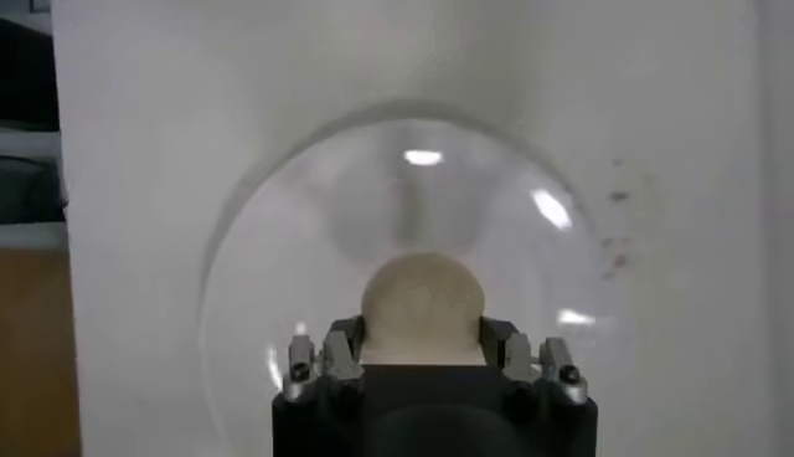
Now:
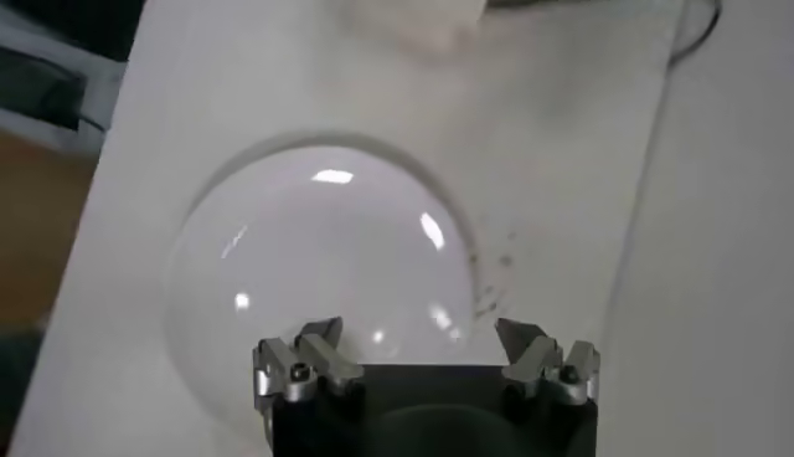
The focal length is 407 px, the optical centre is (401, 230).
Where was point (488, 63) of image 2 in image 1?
out of view
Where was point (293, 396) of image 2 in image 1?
on the gripper
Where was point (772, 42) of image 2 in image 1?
out of view
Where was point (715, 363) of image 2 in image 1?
out of view
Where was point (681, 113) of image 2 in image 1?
out of view
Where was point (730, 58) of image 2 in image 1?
out of view
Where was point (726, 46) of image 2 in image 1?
out of view
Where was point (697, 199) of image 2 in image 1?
out of view
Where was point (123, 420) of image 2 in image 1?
out of view
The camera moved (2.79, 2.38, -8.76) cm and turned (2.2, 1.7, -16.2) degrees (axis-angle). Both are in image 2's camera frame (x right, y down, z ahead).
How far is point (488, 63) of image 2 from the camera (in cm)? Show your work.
In image 1: out of view, so can't triangulate
Estimated depth: about 46.8 cm
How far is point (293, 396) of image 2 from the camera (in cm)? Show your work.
In image 1: it moves with the camera, so can't triangulate
Estimated depth: about 14.1 cm
